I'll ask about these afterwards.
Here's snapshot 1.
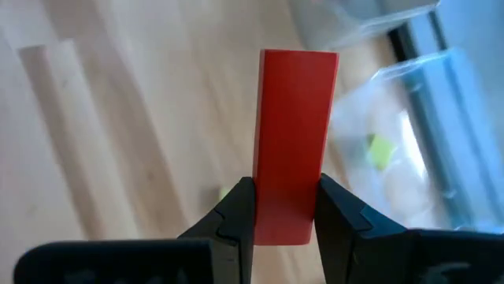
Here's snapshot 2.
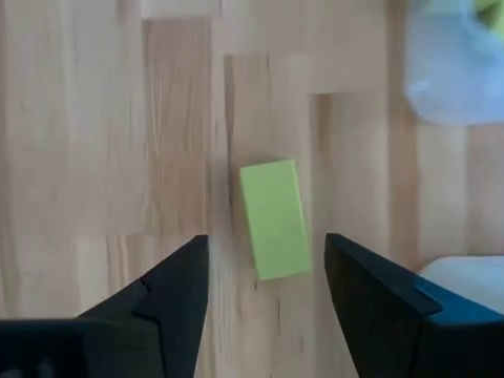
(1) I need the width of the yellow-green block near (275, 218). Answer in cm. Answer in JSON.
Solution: {"value_cm": 2.9}
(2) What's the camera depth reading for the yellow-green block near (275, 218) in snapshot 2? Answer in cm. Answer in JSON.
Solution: {"value_cm": 18.0}
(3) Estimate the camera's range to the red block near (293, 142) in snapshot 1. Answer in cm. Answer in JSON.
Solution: {"value_cm": 9.0}
